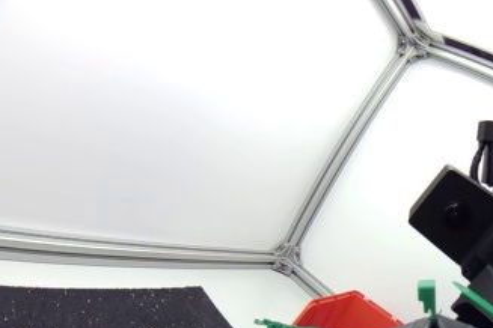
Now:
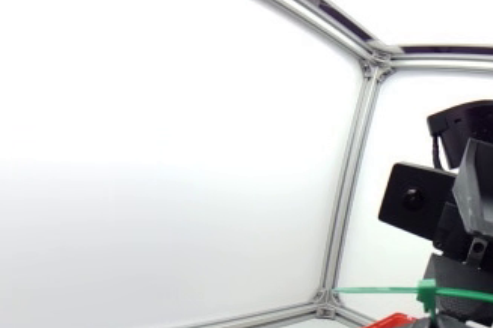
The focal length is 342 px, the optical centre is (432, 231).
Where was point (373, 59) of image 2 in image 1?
[412, 38]
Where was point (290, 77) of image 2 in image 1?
[330, 28]
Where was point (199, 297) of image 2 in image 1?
[168, 216]
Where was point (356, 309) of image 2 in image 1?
[313, 273]
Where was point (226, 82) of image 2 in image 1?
[269, 10]
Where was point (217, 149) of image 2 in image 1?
[236, 74]
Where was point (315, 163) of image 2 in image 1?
[322, 119]
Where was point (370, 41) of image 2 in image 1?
[417, 20]
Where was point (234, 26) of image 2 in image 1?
out of view
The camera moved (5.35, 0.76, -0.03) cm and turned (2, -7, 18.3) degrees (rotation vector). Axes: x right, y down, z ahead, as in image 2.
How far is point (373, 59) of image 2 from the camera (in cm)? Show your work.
In image 1: (412, 38)
Lens distortion: too large to triangulate
Depth ~ 88.6 cm
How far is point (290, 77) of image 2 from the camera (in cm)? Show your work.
In image 1: (330, 28)
Lens distortion: too large to triangulate
Depth ~ 70.4 cm
